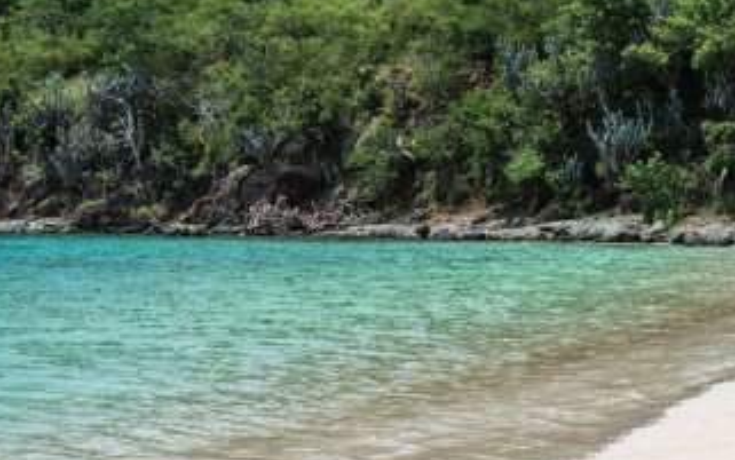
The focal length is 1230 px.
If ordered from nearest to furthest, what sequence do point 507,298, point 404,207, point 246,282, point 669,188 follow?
1. point 507,298
2. point 246,282
3. point 669,188
4. point 404,207

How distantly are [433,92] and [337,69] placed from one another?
6.17 meters

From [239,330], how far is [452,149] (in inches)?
1568

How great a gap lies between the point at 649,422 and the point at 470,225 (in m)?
44.3

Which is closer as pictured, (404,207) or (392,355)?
(392,355)

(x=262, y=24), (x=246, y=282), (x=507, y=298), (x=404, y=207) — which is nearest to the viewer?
(x=507, y=298)

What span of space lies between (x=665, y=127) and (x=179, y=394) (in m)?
43.4

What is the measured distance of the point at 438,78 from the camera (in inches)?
2450

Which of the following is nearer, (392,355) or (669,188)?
(392,355)

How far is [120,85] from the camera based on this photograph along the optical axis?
70.3 metres

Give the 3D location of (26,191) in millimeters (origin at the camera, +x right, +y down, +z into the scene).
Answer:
(-19449, -2181, 72076)

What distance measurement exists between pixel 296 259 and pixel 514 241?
13127 mm

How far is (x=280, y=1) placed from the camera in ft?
248

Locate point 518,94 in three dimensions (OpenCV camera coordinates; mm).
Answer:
(7127, -6355, 58008)

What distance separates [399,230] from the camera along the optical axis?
55.7 meters

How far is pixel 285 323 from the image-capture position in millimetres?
20097

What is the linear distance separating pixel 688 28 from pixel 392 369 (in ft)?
133

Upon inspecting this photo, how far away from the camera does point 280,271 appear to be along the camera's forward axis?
111ft

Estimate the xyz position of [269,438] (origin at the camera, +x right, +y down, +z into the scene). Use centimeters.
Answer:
(-87, 185, 1096)

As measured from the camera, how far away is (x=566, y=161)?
178ft

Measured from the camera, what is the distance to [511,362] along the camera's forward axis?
15250mm

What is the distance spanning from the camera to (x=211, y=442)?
10.8 m
